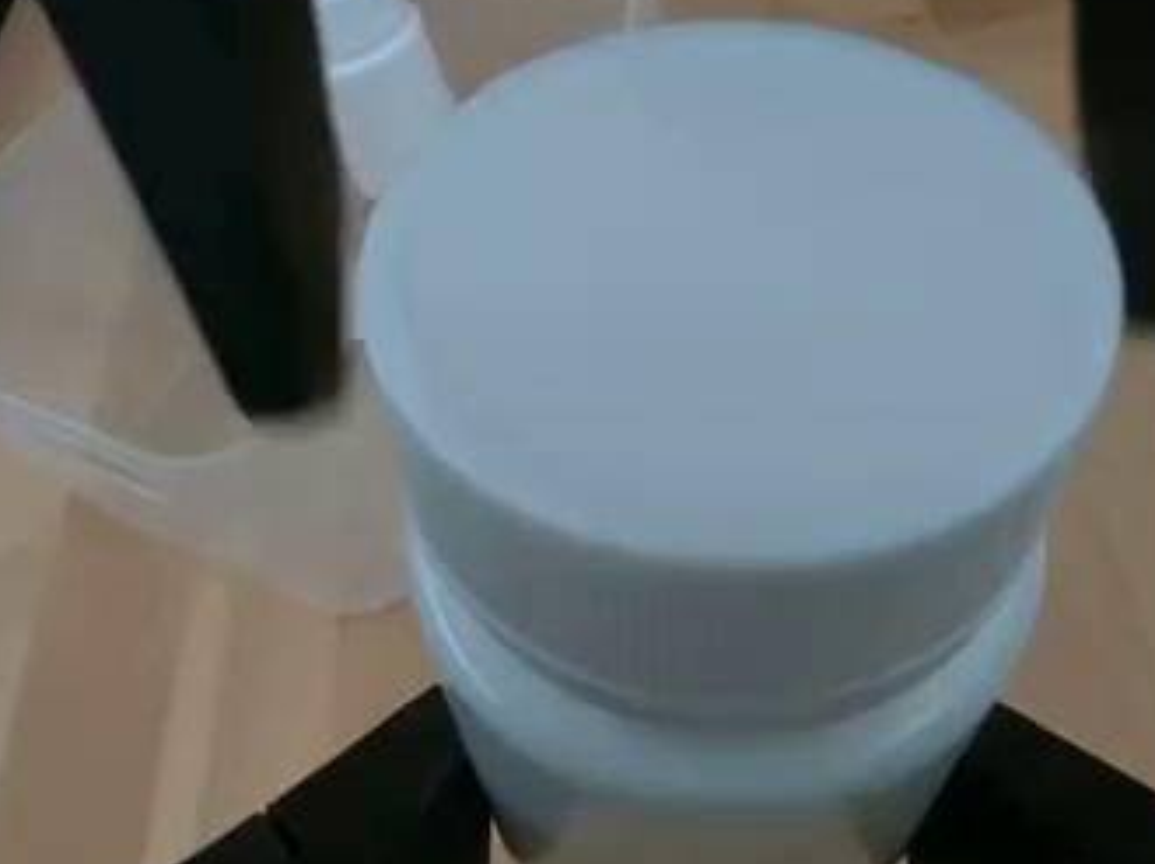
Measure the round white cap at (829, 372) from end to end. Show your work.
True size ≈ 3.5 cm
Edges: (376, 372), (1111, 372)
Apparent size = 1111 - 376 = 735 px
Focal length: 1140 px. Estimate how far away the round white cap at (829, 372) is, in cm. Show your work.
Depth = focal length * true size / apparent size = 1140 * 3.5 / 735 = 5.4 cm
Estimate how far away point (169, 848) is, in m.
0.269
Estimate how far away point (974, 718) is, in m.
0.068
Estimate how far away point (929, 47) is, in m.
0.355
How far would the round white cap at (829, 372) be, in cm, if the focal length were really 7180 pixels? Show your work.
Depth = focal length * true size / apparent size = 7180 * 3.5 / 735 = 34.2 cm
